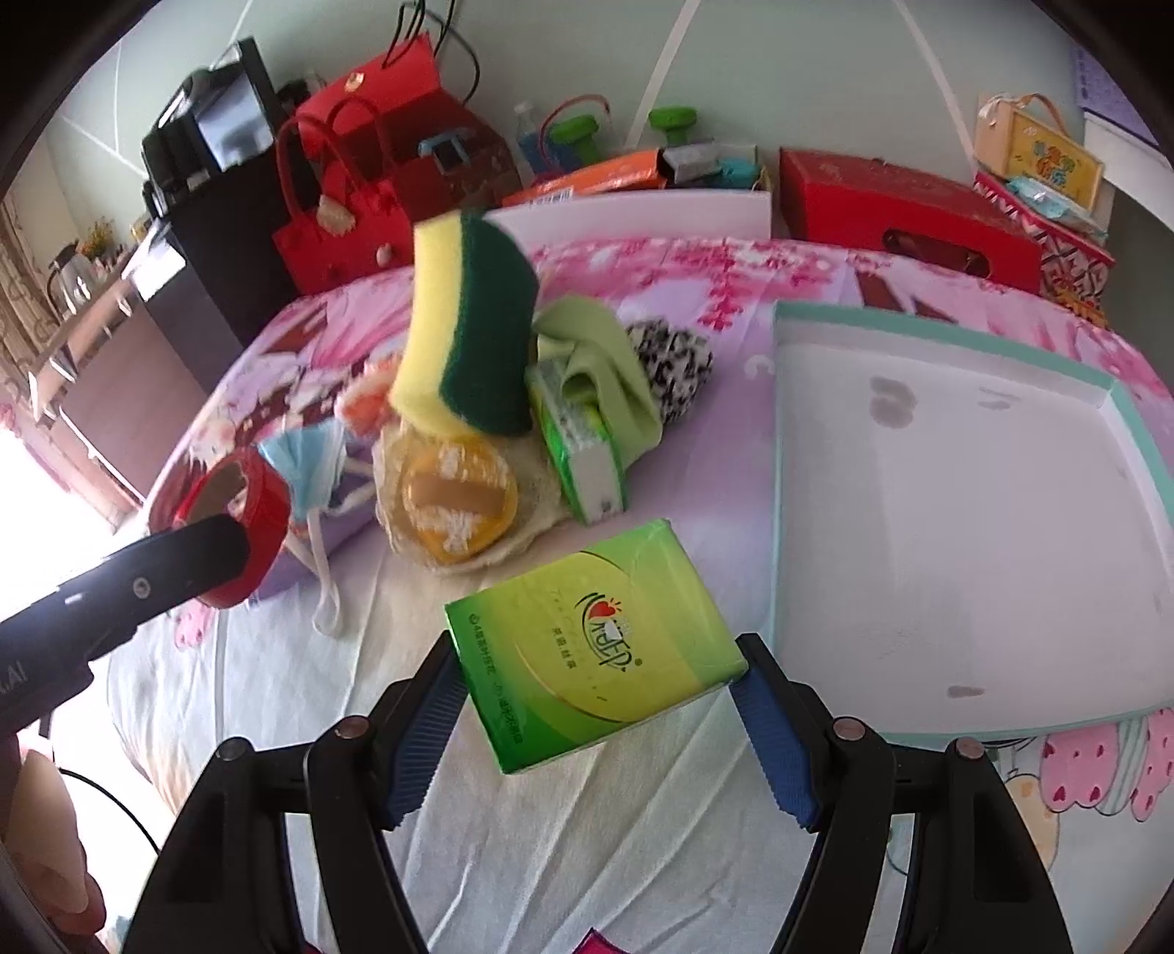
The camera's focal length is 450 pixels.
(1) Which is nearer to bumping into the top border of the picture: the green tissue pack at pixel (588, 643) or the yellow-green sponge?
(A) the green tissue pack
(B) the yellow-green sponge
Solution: B
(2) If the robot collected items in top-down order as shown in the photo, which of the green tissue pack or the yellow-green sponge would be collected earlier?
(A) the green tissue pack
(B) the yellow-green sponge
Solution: B
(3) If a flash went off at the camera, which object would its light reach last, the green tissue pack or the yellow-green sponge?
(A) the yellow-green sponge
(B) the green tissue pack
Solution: A
